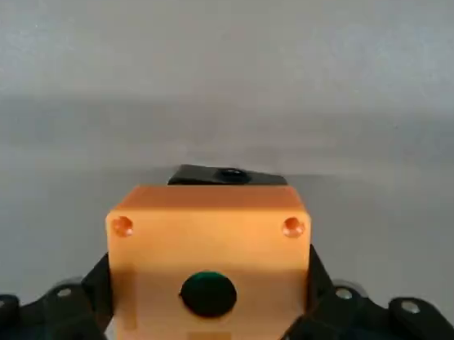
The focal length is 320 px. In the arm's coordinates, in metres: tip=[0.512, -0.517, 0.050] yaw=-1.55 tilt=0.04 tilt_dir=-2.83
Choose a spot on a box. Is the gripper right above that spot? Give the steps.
Box: pixel (209, 275)
Spot straight below the gripper: (215, 251)
Gap right in the image: about 0.000 m
Gap up in the image: about 0.009 m, ignoring height (the point only appears below the landing spot because of the viewpoint)
Image right, in the arm's axes = (cos(yaw), sin(yaw)) = (cos(-1.55), sin(-1.55)) = (0.021, -1.000)
Image up, in the arm's axes = (-sin(yaw), cos(yaw)) = (1.000, 0.021)
Move = gap right * image right + gap up * image up = 0.000 * (0.021, -1.000) + 0.009 * (1.000, 0.021) = (0.009, 0.000) m
Goal = tip + move = (0.512, -0.517) + (0.009, 0.000) = (0.521, -0.517) m
Distance to move = sqrt(0.009^2 + 0.000^2) = 0.009 m
Lined up (within 0.02 m)? 0.009 < 0.02, so yes
